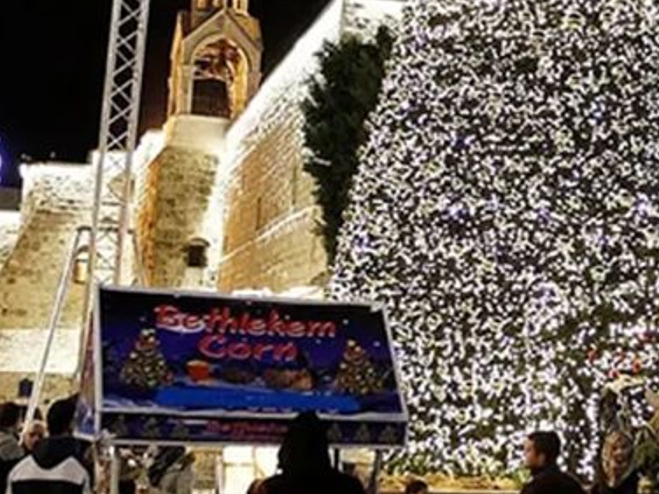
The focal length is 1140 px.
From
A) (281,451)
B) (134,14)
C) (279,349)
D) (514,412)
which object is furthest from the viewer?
(134,14)

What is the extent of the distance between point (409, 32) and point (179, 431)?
9.88 m

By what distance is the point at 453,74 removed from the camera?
13606 mm

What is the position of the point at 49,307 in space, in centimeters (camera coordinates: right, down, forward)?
(-891, 192, 3571)

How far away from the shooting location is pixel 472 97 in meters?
13.5

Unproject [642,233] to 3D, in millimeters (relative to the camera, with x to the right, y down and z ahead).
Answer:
(3553, -146, 13229)

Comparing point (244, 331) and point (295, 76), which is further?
point (295, 76)

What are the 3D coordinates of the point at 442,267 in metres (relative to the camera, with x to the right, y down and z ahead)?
(1.28, 0.23, 13.11)

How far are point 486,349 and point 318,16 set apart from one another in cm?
1256

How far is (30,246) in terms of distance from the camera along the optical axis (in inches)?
1464

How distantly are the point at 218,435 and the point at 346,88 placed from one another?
15802 millimetres

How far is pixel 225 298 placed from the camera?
5273 mm

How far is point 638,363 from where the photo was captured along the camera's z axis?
1263cm

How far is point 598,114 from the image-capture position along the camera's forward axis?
43.9ft

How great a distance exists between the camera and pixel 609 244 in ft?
43.1

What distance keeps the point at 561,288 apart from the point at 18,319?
2548cm

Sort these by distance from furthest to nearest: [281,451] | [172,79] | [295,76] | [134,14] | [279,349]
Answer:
1. [172,79]
2. [295,76]
3. [134,14]
4. [279,349]
5. [281,451]

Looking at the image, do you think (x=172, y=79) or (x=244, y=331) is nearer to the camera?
(x=244, y=331)

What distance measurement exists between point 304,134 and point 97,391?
1690 cm

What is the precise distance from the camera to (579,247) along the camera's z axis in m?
13.2

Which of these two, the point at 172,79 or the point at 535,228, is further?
the point at 172,79

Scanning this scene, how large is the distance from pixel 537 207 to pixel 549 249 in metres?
0.50

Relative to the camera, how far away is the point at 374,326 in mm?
5497
